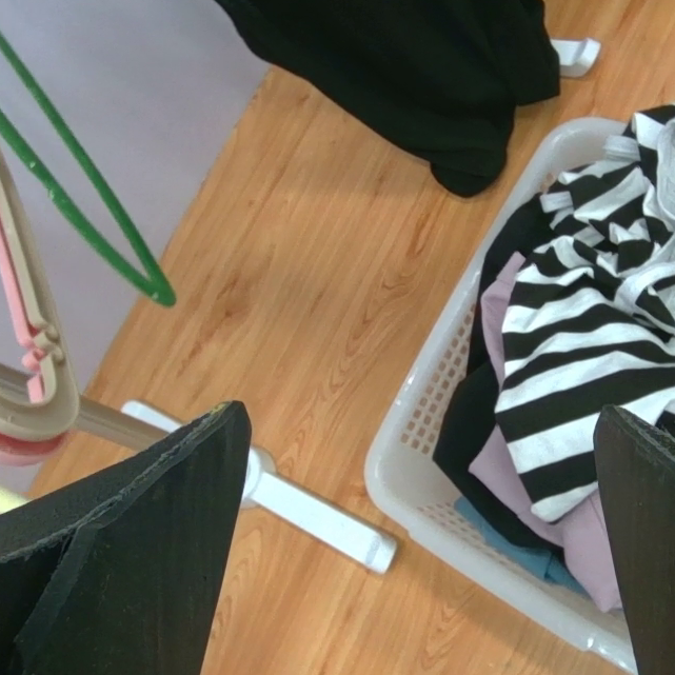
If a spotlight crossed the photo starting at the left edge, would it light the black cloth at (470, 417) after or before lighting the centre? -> after
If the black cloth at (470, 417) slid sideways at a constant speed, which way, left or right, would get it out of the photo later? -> left
